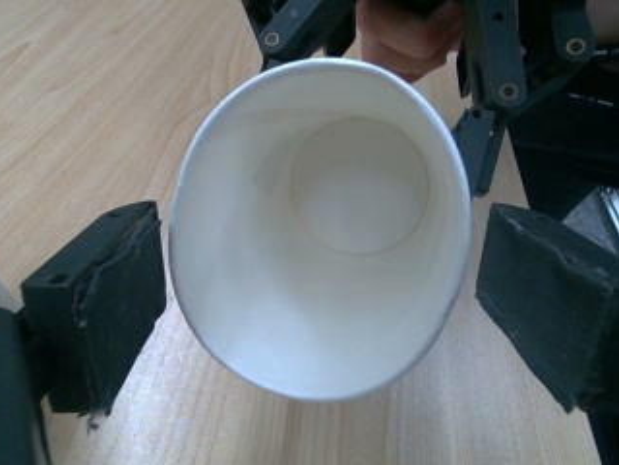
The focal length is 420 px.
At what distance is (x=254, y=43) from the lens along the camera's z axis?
37.0 centimetres

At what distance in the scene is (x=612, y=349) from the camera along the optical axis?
0.188 ft

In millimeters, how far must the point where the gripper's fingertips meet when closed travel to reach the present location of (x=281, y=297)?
25

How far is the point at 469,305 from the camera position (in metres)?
0.22

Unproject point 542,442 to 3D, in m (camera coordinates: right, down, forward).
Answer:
(0.098, 0.089, 0.179)

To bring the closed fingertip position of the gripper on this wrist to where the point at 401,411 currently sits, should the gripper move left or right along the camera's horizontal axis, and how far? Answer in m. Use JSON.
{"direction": "right", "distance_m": 0.033}

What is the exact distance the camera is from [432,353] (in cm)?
19.9

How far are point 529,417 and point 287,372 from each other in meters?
0.15

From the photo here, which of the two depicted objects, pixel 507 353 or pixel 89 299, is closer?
pixel 89 299

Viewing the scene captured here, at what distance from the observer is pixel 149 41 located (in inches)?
13.83

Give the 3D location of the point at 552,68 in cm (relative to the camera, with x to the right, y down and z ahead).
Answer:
(7.3, -4.9, 12.7)

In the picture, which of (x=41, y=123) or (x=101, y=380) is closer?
(x=101, y=380)

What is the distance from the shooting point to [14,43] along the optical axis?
32.4 cm

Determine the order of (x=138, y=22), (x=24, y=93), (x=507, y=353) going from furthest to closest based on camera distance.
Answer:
(x=138, y=22) → (x=24, y=93) → (x=507, y=353)

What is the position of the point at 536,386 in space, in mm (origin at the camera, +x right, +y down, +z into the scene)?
(104, 71, 195)

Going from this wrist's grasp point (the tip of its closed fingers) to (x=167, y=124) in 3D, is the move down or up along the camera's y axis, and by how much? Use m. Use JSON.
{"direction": "up", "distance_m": 0.075}

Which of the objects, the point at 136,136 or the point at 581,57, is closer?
the point at 581,57

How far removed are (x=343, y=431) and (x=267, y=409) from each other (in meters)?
0.03

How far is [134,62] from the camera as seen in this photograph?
0.33 metres

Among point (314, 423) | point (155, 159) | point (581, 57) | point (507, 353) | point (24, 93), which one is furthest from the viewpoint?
point (24, 93)

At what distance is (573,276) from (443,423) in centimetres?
14.0

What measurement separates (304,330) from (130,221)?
4.2 centimetres

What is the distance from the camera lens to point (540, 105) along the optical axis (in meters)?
0.39

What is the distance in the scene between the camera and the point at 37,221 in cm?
21.7

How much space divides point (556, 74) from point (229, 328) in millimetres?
120

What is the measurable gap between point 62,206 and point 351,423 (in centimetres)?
18.6

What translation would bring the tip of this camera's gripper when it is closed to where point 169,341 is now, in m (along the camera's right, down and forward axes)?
(-0.069, 0.047, 0.073)
